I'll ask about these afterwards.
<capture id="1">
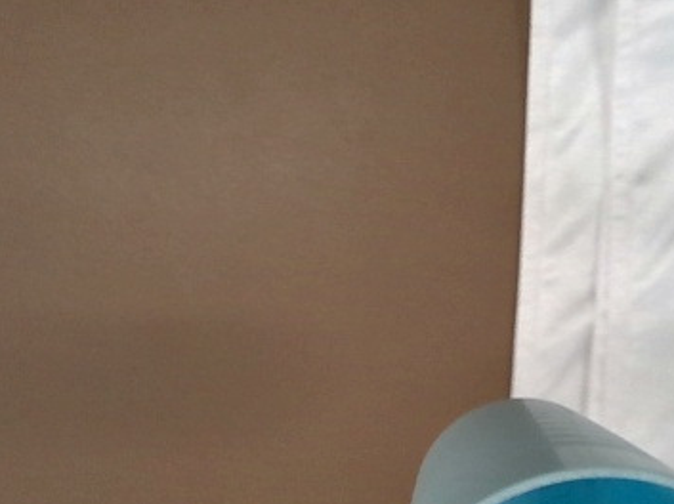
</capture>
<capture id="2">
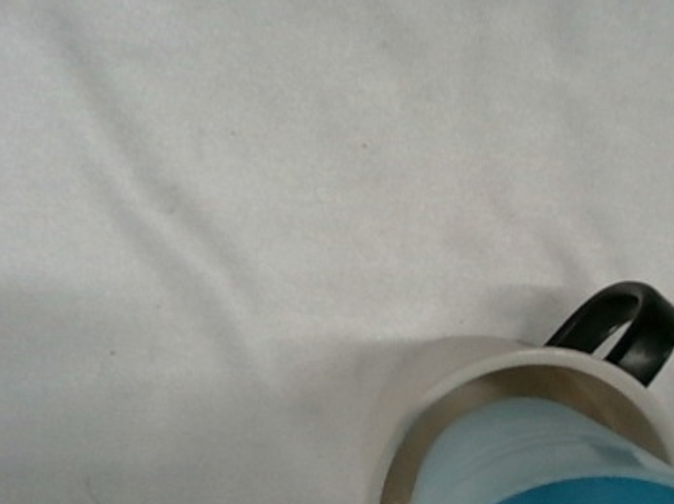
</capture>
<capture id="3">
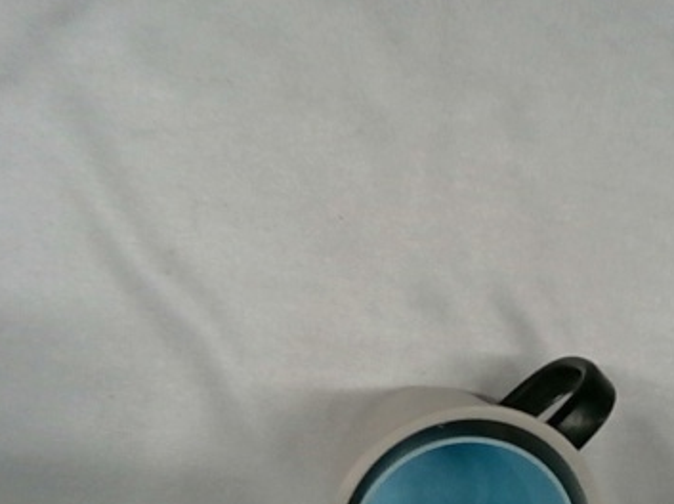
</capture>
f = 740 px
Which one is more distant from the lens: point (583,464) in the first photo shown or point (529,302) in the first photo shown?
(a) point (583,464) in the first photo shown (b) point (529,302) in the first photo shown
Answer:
b
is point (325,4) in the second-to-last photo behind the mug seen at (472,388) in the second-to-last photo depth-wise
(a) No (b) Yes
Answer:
b
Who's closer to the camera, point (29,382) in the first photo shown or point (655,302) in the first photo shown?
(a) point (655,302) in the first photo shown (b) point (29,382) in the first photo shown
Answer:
a
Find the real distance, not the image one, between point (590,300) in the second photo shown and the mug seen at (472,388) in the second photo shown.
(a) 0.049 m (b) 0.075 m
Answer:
b
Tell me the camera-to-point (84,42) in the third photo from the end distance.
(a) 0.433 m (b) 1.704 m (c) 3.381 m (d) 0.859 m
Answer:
a
